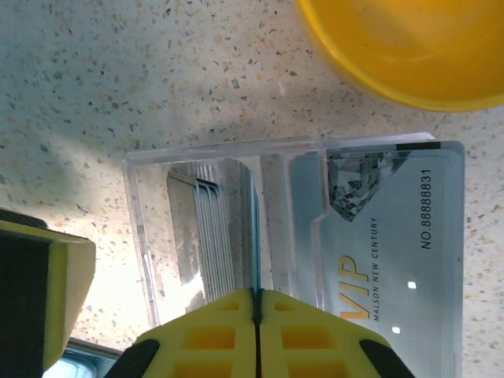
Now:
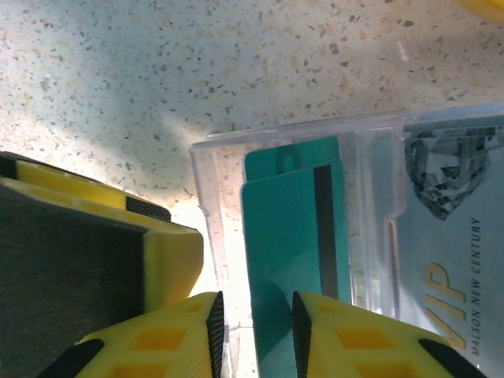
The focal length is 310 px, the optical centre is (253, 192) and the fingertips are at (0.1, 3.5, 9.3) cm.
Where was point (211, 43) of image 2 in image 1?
[116, 60]
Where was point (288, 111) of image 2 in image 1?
[193, 133]
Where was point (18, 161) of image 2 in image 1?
out of view
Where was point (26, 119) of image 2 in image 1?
out of view
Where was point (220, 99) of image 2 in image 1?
[125, 116]
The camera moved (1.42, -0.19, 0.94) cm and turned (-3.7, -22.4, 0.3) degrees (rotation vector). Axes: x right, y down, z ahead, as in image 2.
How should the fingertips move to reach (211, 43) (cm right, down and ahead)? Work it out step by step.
In image 1: (116, 60)
Lens distortion: small
Without the rotation = (116, 60) rotated by (3.7, 22.4, -0.3) degrees = (243, 49)
Parallax in x = 243 - 211 = 32 px
Pixels from centre = 243 - 253 = -10 px
Depth = (focal length * move right - pixels from centre * move ahead) / parallax = (310 * 1.42 - (-10) * 0.94) / 32 = (440.2 - (-9.4)) / 32 = 449.6 / 32 = 14.1 cm
Right of the camera = (x - centre x) * depth / focal length = (211 - 253) * 14.1 / 310 = -1.9 cm
Down from the camera = (y - centre y) * depth / focal length = (43 - 192) * 14.1 / 310 = -6.8 cm
From the fingertips = (right, down, depth) - fingertips = (-1.9, -6.8, 14.1) - (0.1, 3.5, 9.3) = (-2.0, -10.3, 4.8) cm
Between the fingers? no
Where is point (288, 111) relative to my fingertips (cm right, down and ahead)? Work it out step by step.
In image 1: (193, 133)
Lens distortion: small
Without the rotation = (193, 133) rotated by (3.7, 22.4, -0.3) degrees = (315, 112)
Parallax in x = 315 - 288 = 27 px
Pixels from centre = 315 - 253 = 62 px
Depth = (focal length * move right - pixels from centre * move ahead) / parallax = (310 * 1.42 - 62 * 0.94) / 27 = (440.2 - 58.28) / 27 = 381.92 / 27 = 14.1 cm
Right of the camera = (x - centre x) * depth / focal length = (288 - 253) * 14.1 / 310 = 1.6 cm
Down from the camera = (y - centre y) * depth / focal length = (111 - 192) * 14.1 / 310 = -3.7 cm
From the fingertips = (right, down, depth) - fingertips = (1.6, -3.7, 14.1) - (0.1, 3.5, 9.3) = (1.5, -7.2, 4.8) cm
Between the fingers? no
